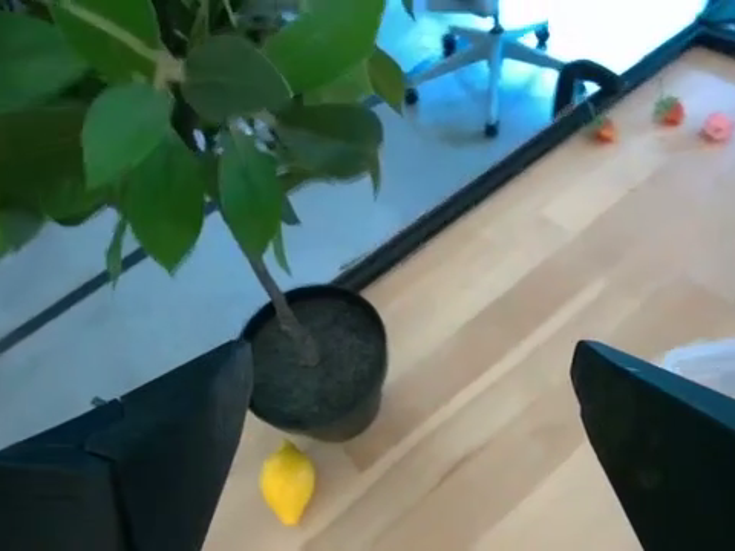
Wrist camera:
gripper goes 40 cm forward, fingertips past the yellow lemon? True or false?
true

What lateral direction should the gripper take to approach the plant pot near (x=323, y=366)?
left

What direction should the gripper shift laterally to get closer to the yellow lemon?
left

